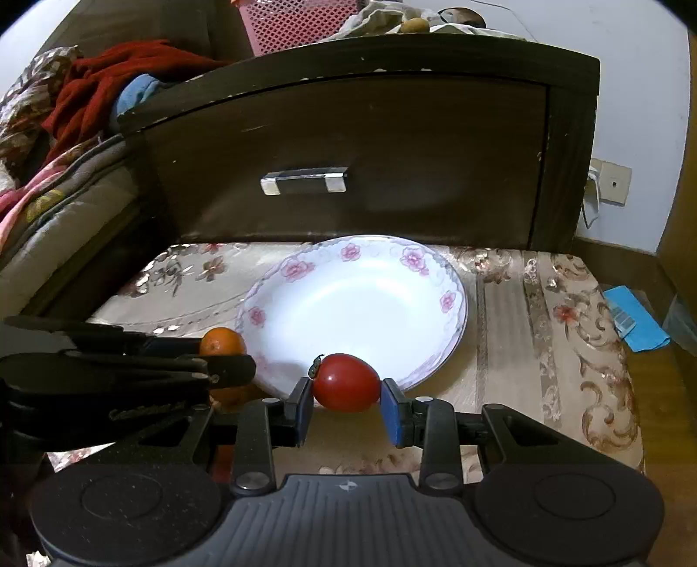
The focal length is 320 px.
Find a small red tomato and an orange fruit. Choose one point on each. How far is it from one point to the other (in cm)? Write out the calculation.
Small red tomato: at (344, 382), depth ≈ 13.1 cm
Orange fruit: at (221, 341), depth ≈ 18.1 cm
Difference in the image plane ≈ 7.5 cm
Depth difference = 18.1 - 13.1 = 5.0 cm
Distance = √(difference in the image plane² + depth difference²) = √(7.5² + 5.0²) = 9.0 cm
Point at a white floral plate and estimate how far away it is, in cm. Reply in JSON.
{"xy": [386, 302], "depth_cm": 27.1}
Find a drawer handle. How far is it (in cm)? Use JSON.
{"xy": [320, 180], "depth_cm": 28.4}
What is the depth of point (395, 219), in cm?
31.0
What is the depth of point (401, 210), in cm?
30.1
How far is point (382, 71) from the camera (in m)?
0.21
